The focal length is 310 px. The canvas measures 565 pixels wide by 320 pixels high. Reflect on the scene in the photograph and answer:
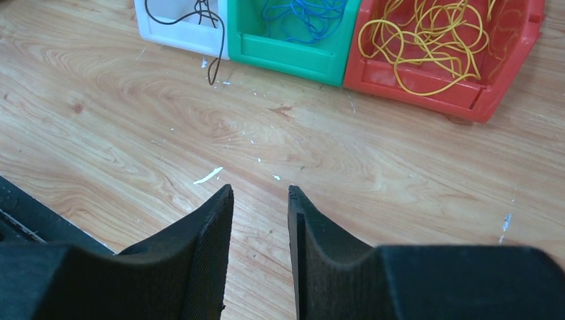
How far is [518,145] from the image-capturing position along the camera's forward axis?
0.263 m

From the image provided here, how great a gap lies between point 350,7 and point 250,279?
0.244 m

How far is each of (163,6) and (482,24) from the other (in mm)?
334

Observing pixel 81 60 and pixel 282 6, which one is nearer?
pixel 282 6

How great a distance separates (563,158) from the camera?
253mm

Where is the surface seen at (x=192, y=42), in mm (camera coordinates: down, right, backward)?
(-126, -96, -326)

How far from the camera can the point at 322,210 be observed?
28.0 centimetres

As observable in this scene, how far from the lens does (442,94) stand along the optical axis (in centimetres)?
25.1

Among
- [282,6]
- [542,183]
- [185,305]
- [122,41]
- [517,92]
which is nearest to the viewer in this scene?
[185,305]

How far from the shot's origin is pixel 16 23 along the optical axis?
0.455 metres

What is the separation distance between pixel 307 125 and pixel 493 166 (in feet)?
0.536

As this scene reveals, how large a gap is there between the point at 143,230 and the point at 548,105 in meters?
0.389

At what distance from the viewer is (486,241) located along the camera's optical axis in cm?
24.8

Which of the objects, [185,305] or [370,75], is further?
[370,75]

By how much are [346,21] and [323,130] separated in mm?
100

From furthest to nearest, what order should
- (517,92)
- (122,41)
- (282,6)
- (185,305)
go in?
(122,41), (282,6), (517,92), (185,305)

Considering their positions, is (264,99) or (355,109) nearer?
(355,109)

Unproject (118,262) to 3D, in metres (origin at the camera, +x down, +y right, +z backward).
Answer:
(0.014, -0.022, -0.042)

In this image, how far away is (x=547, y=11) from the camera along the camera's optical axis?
29.2 cm

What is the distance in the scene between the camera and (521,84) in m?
0.277

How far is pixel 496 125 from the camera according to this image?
0.271m

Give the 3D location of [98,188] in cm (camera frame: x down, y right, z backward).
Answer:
(3.1, -20.4, -33.6)

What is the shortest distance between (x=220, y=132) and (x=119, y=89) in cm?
15.3
